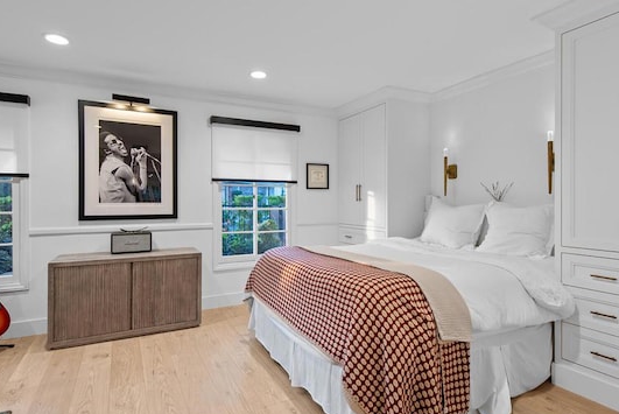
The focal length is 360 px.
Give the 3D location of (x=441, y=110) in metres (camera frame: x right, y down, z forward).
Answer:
(1.50, -1.11, 4.22)

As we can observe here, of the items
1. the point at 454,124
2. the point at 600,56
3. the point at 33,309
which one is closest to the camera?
the point at 600,56

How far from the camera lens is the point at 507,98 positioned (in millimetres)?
3504

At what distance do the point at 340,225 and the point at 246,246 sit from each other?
1.33 m

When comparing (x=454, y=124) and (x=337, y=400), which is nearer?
(x=337, y=400)

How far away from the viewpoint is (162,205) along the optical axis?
3806 millimetres

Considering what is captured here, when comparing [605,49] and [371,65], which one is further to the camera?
[371,65]

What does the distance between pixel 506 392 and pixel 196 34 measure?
122 inches

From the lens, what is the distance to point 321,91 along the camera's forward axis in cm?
411

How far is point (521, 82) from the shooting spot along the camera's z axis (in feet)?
11.1

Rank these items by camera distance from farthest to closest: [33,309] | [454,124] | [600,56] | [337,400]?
[454,124], [33,309], [600,56], [337,400]

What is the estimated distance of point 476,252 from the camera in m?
2.97

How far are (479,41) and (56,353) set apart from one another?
13.8 feet

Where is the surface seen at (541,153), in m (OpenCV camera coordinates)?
(2.02, -0.47, 3.24)

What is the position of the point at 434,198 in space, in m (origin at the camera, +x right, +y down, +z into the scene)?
(1.40, -0.09, 4.15)

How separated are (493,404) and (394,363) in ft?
2.93

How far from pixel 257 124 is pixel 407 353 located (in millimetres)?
3306

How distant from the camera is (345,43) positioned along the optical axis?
288 cm

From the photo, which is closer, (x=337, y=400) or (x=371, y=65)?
(x=337, y=400)

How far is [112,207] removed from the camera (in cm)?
358

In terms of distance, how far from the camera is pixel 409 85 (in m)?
3.96

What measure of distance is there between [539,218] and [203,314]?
3305 mm

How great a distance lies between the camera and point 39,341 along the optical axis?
10.1 feet
